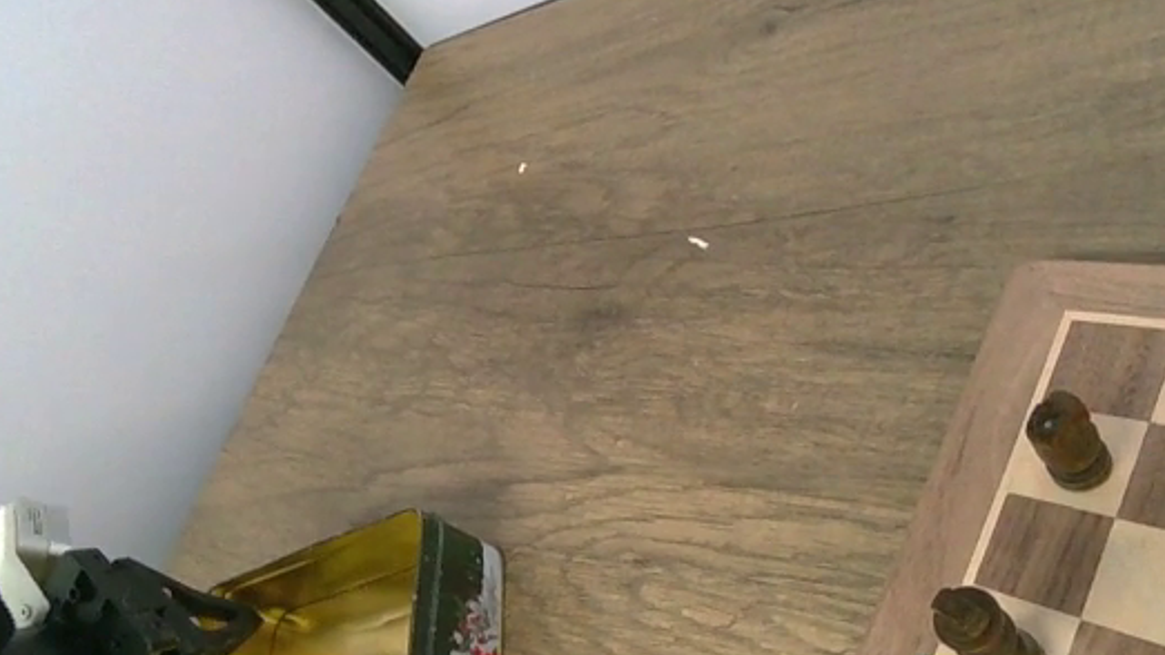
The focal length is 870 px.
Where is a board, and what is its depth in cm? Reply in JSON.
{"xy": [1143, 580], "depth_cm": 23.3}
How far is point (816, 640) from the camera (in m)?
0.308
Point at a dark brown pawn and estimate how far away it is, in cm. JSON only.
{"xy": [1065, 437], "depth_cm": 23.2}
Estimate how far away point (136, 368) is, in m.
0.678
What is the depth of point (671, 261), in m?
0.446
